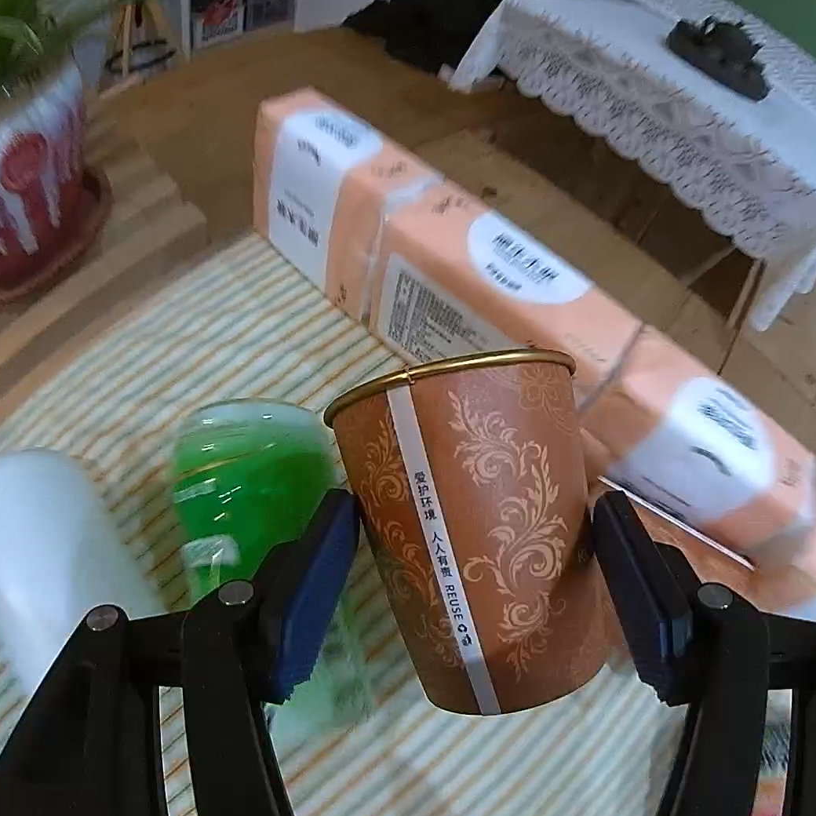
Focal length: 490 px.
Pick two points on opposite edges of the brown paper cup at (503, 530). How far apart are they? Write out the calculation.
Physical size ≈ 5.2 cm
Edge pixels: (374, 553), (587, 516)
Size in pixels = sqrt((587 - 374)^2 + (553 - 516)^2) = 216 px
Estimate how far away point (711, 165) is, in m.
0.676
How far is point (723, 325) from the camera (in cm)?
83.9
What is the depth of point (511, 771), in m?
0.161
